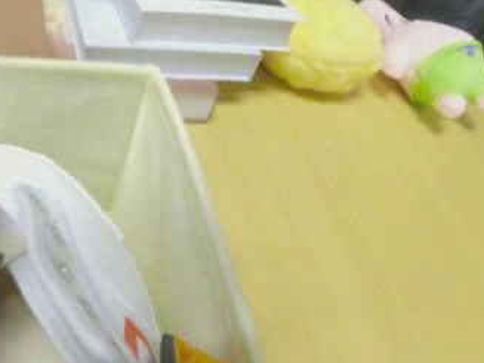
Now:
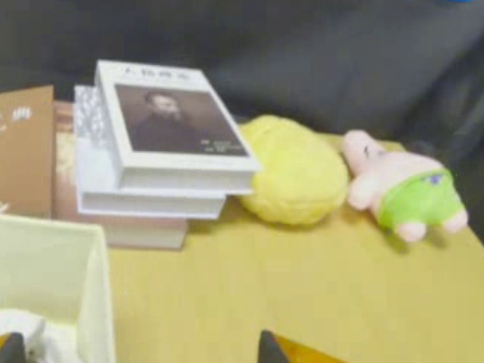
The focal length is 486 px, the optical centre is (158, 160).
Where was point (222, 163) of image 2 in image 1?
[257, 11]
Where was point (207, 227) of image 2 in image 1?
[235, 94]
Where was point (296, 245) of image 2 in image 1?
[331, 117]
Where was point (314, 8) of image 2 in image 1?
out of view
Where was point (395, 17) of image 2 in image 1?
out of view
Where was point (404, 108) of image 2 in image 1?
out of view
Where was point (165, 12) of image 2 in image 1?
out of view
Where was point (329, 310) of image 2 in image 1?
[381, 195]
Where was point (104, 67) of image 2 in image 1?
out of view
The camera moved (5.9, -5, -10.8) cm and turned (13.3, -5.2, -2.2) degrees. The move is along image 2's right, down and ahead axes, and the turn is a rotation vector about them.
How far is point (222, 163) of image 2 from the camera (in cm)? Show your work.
Match in image 1: (257, 11)
Lens distortion: too large to triangulate
Depth by eye ≈ 52.4 cm
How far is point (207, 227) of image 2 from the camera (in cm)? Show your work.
Match in image 1: (235, 94)
Lens distortion: too large to triangulate
Depth by eye ≈ 59.7 cm
